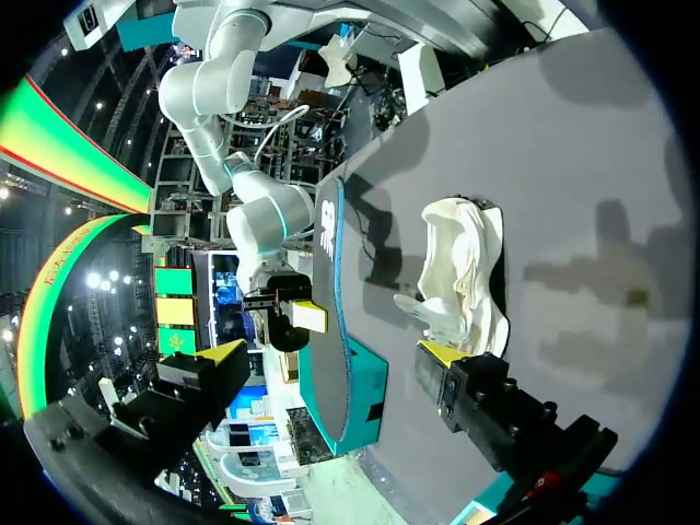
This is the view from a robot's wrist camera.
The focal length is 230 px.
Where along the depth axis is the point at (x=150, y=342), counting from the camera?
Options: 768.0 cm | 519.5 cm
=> 519.5 cm
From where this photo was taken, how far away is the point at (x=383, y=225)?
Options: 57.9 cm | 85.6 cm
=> 57.9 cm
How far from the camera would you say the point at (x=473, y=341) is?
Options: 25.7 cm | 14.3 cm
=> 25.7 cm
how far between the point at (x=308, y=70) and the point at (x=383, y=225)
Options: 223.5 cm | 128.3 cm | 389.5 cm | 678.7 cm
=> 389.5 cm
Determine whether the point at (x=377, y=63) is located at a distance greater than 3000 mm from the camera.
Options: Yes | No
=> No
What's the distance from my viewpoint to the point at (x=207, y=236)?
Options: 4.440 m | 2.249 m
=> 2.249 m
